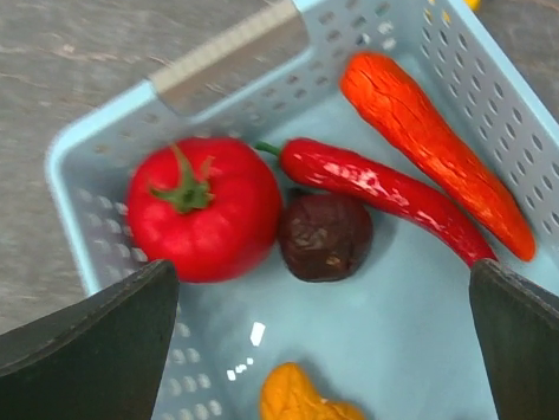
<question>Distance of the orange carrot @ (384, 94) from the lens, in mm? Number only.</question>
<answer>273</answer>
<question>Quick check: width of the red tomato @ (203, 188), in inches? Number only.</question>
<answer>3.0</answer>
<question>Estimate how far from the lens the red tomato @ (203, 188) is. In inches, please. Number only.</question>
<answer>9.9</answer>
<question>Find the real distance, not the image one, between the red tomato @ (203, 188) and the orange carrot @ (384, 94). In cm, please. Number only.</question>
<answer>10.7</answer>
